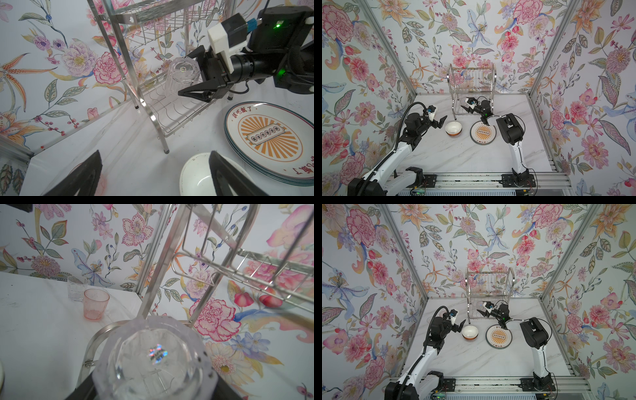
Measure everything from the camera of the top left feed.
Which vertical adjustment, up or down in the camera picture, aims the jaws straight at the white bowl near (195, 176)?
down
How far does the hand need to go straight ahead to be even with the white bowl near (195, 176)? No need to be exact.
7 cm
does the orange sunburst plate near (270, 137) fall within 16 cm of gripper tips
Reply YES or NO.
NO
left or right of the gripper, the white bowl near (195, 176)?
right
